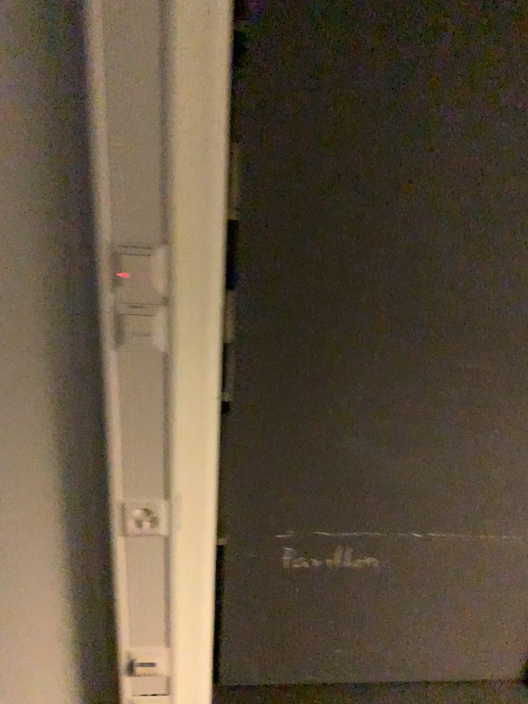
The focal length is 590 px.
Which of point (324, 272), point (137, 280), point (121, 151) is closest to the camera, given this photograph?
point (121, 151)

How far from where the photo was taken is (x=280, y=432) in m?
1.28

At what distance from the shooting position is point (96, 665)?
1.42 metres

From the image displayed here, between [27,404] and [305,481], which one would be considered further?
[305,481]

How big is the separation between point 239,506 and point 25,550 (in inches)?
18.7

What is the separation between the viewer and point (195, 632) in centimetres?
142

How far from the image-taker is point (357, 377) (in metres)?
1.25

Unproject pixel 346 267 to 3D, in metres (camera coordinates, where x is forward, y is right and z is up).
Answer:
(1.14, 0.16, 0.15)

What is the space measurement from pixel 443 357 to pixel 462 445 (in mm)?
238

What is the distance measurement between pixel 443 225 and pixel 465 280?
0.12m

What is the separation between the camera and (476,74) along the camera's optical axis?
1.02m

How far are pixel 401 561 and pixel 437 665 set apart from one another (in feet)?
1.31

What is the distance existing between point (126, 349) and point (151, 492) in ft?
0.99

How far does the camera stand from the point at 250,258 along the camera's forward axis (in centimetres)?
112

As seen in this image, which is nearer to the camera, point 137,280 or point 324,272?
point 137,280

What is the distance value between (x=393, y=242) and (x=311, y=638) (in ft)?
3.49

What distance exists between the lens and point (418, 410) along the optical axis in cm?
129

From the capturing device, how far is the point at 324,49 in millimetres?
989

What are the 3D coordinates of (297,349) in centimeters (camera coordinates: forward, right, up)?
(121, 7, -1)

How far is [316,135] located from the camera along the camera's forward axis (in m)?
1.04

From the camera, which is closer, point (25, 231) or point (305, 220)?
point (25, 231)

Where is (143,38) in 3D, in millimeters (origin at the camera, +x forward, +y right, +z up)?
(839, -172, 438)

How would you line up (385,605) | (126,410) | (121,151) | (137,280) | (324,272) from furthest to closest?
(385,605) → (324,272) → (126,410) → (137,280) → (121,151)
